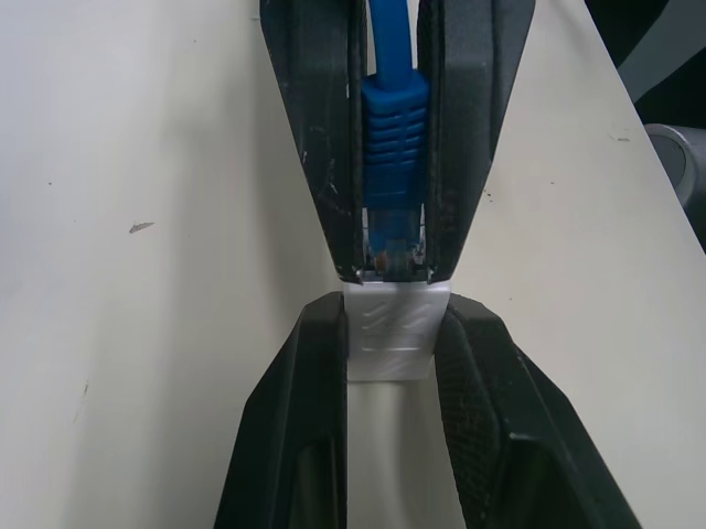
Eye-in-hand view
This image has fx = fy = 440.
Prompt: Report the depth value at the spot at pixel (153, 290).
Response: around 4.4 inches

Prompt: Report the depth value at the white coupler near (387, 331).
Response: around 3.4 inches

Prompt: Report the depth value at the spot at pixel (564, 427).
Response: around 2.4 inches

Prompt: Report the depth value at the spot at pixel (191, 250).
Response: around 4.6 inches

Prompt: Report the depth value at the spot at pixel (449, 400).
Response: around 3.0 inches

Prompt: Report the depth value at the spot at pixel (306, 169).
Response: around 2.5 inches

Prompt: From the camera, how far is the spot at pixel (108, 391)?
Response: around 3.9 inches

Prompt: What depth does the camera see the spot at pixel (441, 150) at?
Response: around 2.4 inches

